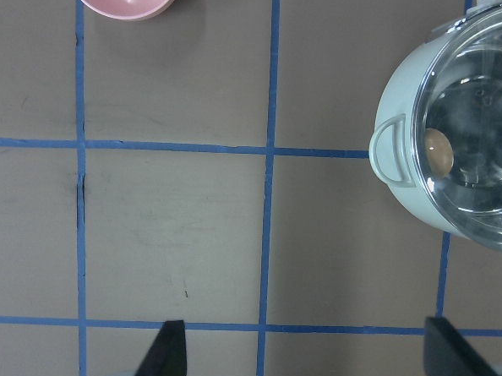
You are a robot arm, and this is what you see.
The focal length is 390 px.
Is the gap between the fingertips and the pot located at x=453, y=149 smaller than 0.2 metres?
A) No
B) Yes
A
